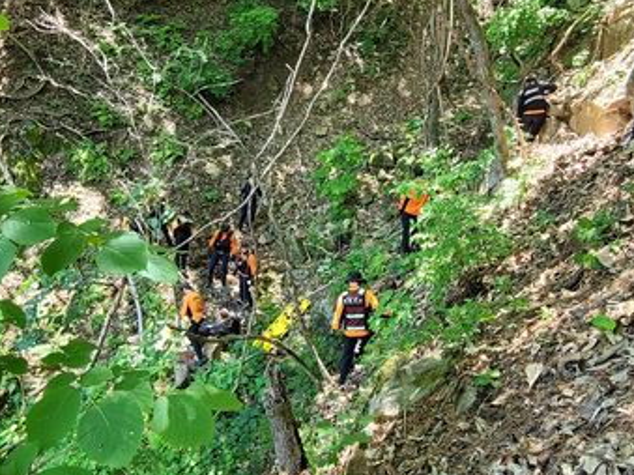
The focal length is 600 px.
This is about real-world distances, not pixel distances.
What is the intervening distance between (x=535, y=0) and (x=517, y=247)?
16.4 feet

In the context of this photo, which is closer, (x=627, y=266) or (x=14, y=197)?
(x=14, y=197)

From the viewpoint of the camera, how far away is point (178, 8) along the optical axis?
48.0 ft

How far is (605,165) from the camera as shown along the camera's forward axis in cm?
656

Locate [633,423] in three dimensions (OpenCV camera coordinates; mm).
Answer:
(1654, 974, 3213)

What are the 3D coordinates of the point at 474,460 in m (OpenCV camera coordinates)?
(0.98, 1.40, 3.83)

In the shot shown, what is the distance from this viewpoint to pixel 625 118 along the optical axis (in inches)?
283

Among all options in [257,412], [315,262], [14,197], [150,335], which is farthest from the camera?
[315,262]

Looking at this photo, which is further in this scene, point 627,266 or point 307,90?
point 307,90

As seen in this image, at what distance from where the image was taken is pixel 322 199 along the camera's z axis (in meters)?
11.4

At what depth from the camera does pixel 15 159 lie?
38.2ft

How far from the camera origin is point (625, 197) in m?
5.60

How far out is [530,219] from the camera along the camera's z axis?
257 inches

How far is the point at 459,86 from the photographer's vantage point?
40.2 ft

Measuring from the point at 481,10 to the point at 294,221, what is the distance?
608 cm

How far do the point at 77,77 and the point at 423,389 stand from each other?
10.8 meters

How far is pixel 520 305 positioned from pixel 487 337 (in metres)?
0.44

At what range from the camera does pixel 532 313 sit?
16.1 feet

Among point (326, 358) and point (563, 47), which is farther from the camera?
point (563, 47)

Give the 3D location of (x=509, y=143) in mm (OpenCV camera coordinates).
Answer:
(2650, -1309, 8345)

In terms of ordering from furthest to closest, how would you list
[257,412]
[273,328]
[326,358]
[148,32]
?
[148,32]
[326,358]
[257,412]
[273,328]

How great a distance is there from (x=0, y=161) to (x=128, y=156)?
9.73m

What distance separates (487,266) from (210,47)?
9897 millimetres
